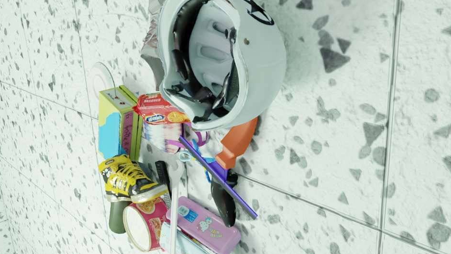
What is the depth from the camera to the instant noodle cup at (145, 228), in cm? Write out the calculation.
Edge pixels: (146, 201), (146, 252)
Physical size across the line of sight ≈ 14.4 cm
Apparent size = 252 − 201 = 51 px
Focal length ≈ 440 px
Distance = focal length × physical size / apparent size = 440 × 14.4 / 51 = 124.2 cm
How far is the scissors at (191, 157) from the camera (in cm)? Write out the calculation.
Edge pixels: (179, 153), (212, 179)
Physical size across the line of sight ≈ 9.3 cm
Apparent size = √((212 − 179)² + (179 − 153)²) = 42 px
Distance = focal length × physical size / apparent size = 440 × 9.3 / 42 = 97.4 cm
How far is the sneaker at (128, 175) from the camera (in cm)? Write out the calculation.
Edge pixels: (104, 187), (167, 187)
Physical size across the line of sight ≈ 16.2 cm
Apparent size = 167 − 104 = 63 px
Distance = focal length × physical size / apparent size = 440 × 16.2 / 63 = 113.1 cm
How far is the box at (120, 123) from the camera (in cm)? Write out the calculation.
Edge pixels: (121, 85), (120, 154)
Physical size across the line of sight ≈ 19.8 cm
Apparent size = √((121 − 120)² + (154 − 85)²) = 69 px
Distance = focal length × physical size / apparent size = 440 × 19.8 / 69 = 126.3 cm
